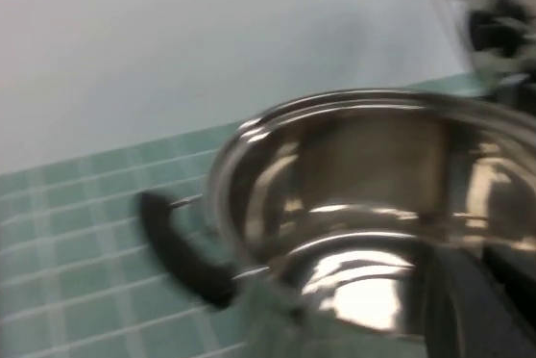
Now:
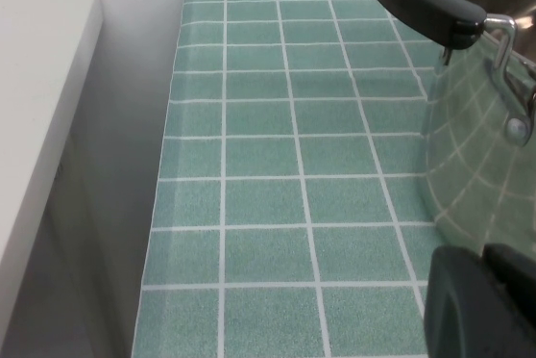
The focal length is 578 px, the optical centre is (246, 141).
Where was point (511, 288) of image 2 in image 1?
on the gripper
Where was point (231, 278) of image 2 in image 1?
out of view
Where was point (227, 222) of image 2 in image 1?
out of view
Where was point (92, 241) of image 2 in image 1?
out of view
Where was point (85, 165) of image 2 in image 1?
out of view
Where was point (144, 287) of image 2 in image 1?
out of view
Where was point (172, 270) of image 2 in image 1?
out of view
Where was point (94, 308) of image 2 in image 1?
out of view
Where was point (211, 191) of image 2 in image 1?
out of view
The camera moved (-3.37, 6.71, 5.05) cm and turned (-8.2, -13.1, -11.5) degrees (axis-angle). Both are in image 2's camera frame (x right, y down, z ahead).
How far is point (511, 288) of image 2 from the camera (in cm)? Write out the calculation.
Match in image 1: it moves with the camera, so can't triangulate
Depth by eye ≈ 9.4 cm
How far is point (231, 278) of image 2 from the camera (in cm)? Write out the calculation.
Match in image 1: out of view, so can't triangulate
Depth by eye ≈ 29.4 cm
